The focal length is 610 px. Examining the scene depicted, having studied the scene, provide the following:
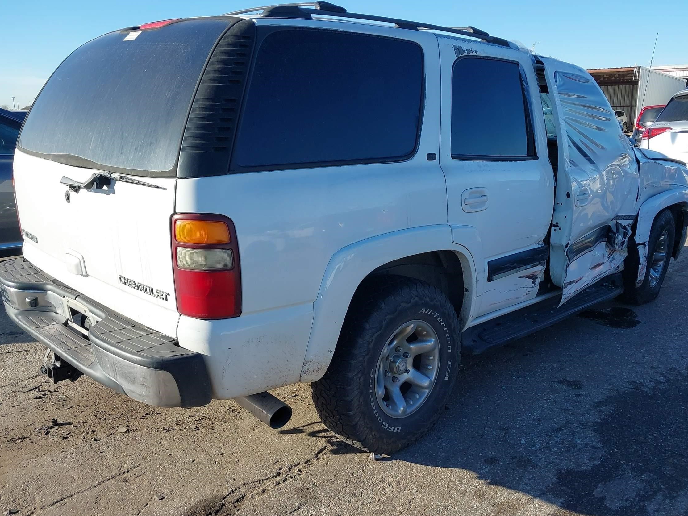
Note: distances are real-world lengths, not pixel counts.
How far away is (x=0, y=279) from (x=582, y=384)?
140 inches

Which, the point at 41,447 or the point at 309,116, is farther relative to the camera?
the point at 41,447

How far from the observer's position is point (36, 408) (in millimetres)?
3605

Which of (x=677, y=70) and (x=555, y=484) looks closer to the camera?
(x=555, y=484)

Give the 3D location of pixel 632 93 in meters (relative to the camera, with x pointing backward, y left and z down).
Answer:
(-23.45, -11.14, -6.33)

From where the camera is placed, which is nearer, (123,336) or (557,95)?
(123,336)

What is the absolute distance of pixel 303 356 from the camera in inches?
102

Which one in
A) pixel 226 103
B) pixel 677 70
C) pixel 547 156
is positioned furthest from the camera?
pixel 677 70

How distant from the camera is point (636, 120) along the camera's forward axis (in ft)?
36.8

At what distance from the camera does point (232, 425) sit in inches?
134

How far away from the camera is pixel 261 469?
9.84 feet

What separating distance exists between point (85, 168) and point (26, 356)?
2166 millimetres

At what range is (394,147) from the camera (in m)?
2.96

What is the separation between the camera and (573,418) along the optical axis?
348 centimetres

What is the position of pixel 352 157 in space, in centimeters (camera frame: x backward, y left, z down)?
(-277, -4, -45)

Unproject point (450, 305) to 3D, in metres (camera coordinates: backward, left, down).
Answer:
(-3.23, -0.56, 0.25)

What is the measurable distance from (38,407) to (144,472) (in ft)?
3.46

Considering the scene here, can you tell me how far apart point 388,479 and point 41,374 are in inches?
95.7

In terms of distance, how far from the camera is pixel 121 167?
8.50 feet

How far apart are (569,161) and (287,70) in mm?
2228

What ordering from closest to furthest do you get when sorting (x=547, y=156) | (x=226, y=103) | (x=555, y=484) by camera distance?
(x=226, y=103)
(x=555, y=484)
(x=547, y=156)

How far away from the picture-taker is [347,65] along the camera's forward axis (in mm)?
2811

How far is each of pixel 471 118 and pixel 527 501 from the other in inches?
79.3
